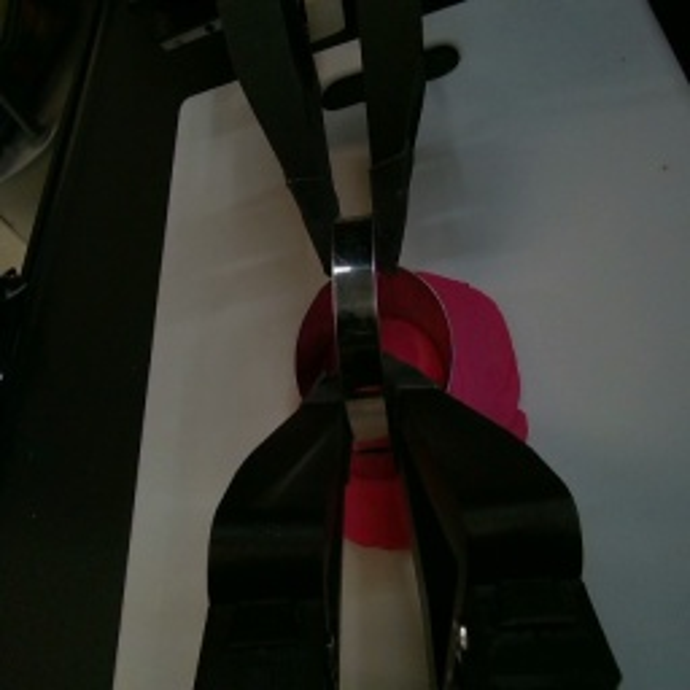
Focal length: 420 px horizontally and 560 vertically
Find which of the spot at pixel (x=17, y=327) and the spot at pixel (x=615, y=524) lies farther from the camera.

spot at pixel (x=17, y=327)

Is the spot at pixel (x=653, y=454) nearer to the camera than the spot at pixel (x=448, y=502), or the other way round?

spot at pixel (x=448, y=502)

Please compute the straight-line distance between the spot at pixel (x=632, y=629) and the spot at pixel (x=448, y=502). Give it in m.

0.102

which is deeper the spot at pixel (x=632, y=629) or the spot at pixel (x=521, y=499)

spot at pixel (x=632, y=629)

